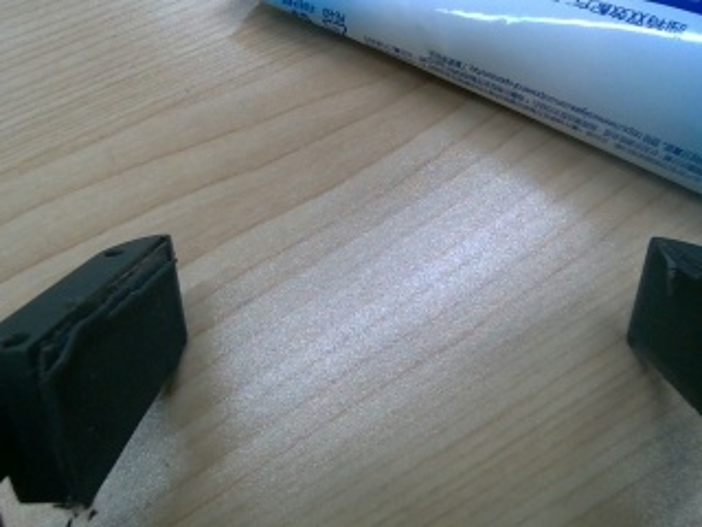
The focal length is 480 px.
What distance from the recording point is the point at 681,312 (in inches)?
2.70

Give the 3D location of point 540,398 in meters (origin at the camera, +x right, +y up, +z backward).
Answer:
(0.038, -0.027, -0.093)

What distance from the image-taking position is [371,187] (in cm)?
11.2

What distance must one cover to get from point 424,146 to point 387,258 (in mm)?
32

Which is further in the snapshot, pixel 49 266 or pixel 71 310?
pixel 49 266

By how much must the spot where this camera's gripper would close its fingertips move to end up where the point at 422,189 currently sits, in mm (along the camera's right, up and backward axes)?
(1, 19, -1)

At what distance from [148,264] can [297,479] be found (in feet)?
0.154

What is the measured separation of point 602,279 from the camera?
10.2cm

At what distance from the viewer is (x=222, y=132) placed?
0.120 m

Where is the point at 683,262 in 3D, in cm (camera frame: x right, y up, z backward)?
(5.0, 0.0, -6.9)

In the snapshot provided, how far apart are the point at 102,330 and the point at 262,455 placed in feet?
0.132

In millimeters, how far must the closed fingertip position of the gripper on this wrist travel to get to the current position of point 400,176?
23

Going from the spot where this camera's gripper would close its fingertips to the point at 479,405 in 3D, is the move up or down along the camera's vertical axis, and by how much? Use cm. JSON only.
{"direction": "down", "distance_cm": 2.6}

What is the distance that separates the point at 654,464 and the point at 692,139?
65mm

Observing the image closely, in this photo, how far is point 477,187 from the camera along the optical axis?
112 mm

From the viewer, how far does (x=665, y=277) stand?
0.236 ft

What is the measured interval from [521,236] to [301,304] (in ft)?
0.169

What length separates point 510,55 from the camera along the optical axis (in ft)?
0.335

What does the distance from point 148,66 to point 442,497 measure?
0.126 m

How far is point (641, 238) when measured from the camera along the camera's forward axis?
0.105 metres

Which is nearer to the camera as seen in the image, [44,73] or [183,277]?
[183,277]

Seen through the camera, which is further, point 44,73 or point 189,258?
point 44,73

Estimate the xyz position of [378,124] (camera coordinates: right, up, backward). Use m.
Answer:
(0.007, 0.035, -0.119)

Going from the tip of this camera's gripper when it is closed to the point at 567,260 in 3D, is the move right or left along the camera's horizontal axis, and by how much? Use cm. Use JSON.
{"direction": "right", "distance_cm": 3.2}

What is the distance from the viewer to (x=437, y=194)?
4.38 inches

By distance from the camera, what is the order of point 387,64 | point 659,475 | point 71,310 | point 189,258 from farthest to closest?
point 387,64
point 189,258
point 659,475
point 71,310

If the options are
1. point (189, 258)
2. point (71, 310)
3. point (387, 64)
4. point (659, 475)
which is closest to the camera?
point (71, 310)
